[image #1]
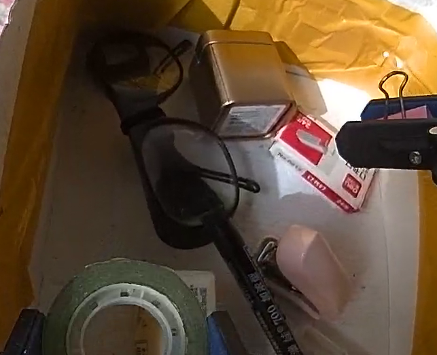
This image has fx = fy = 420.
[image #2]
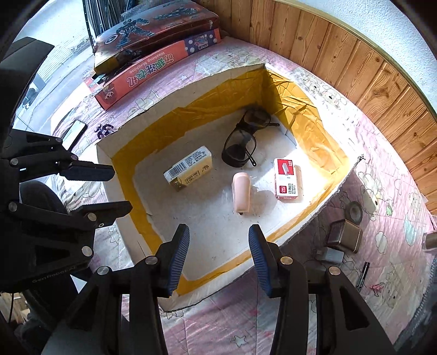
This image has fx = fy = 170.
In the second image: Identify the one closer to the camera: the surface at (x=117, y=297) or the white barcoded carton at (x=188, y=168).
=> the surface at (x=117, y=297)
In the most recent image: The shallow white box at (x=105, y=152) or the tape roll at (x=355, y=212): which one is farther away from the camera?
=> the tape roll
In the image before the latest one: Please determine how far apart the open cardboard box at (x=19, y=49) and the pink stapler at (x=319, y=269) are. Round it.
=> about 17 cm
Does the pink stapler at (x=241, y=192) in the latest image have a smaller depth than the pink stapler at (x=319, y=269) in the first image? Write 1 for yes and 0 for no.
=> 0
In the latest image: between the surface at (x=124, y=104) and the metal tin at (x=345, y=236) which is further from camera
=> the surface at (x=124, y=104)
